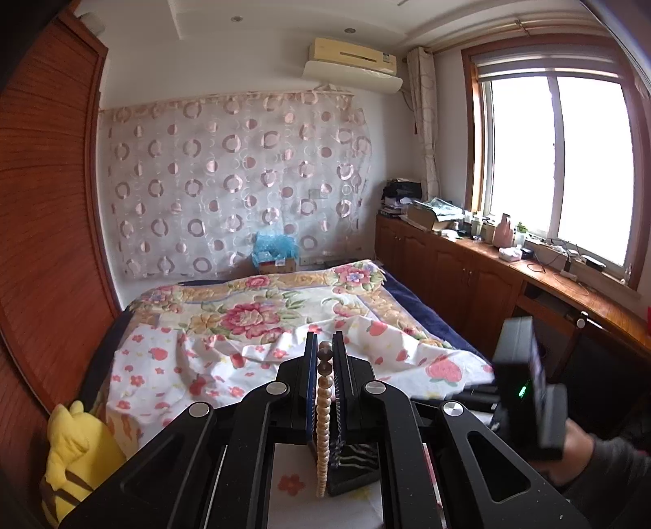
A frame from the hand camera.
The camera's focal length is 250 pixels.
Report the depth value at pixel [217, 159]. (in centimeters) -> 165.7 cm
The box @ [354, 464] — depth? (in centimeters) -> 26.8 cm
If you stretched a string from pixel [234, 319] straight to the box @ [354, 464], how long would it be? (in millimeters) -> 933 mm
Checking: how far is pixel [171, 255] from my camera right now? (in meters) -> 1.794 m
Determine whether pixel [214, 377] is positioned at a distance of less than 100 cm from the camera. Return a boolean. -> true
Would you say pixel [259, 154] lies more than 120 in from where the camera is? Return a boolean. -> false
